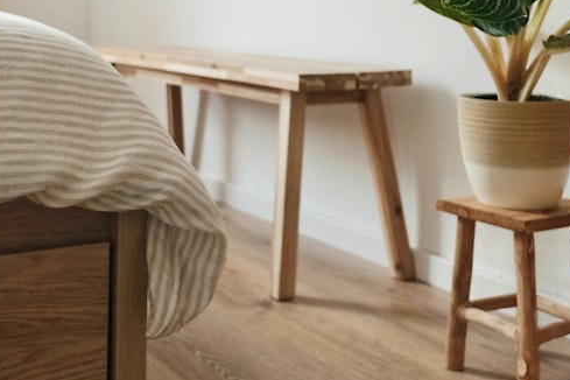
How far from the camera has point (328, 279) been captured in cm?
220

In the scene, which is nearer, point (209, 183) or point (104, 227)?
point (104, 227)

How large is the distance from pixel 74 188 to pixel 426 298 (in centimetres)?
113

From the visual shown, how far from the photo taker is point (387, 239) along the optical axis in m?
2.21

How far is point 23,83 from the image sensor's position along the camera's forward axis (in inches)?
43.3

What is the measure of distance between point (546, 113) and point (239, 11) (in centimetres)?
150

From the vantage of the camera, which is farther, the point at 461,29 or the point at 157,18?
the point at 157,18

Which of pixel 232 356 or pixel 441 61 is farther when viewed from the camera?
pixel 441 61

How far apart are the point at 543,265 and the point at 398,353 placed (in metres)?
0.39

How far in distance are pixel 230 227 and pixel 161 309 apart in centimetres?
144

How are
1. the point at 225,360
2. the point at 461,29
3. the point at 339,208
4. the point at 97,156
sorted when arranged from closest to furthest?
the point at 97,156 → the point at 225,360 → the point at 461,29 → the point at 339,208

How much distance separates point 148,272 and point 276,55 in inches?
61.8

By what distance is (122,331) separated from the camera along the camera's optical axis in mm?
1224

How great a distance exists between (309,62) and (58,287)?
135 cm

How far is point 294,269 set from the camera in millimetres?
2042

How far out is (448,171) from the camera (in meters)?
2.14

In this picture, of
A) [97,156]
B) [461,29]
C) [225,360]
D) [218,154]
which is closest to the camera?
[97,156]

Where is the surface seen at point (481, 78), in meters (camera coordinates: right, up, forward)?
(0.42, 0.24, 2.01)

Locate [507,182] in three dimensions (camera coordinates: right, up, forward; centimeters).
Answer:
(37, 1, 158)

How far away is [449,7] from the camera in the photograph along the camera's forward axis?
1.20m

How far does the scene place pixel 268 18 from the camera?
2.75 meters

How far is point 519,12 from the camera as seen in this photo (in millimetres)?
1195

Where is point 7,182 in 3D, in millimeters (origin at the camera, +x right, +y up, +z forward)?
(-307, 9, 1063)
